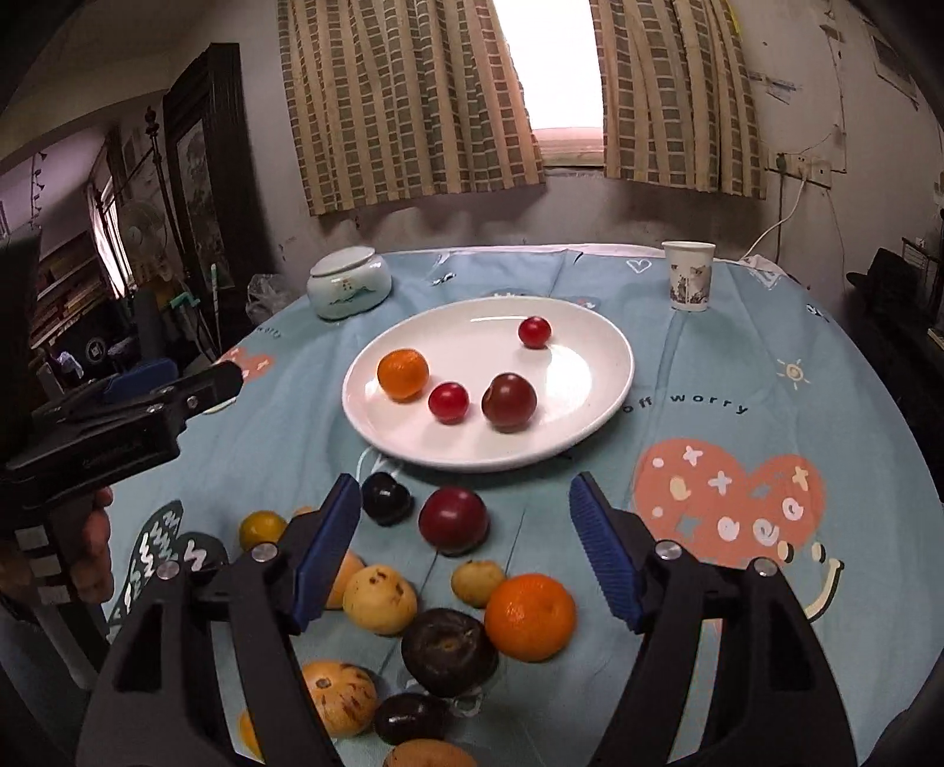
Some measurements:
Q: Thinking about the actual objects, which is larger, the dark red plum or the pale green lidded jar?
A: The pale green lidded jar.
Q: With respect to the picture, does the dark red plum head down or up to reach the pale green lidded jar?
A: Up.
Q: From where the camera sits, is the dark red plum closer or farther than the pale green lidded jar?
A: Closer.
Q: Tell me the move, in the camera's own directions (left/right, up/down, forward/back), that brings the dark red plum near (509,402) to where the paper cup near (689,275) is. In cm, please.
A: 23.7 centimetres right / 14.4 centimetres up / 10.9 centimetres forward.
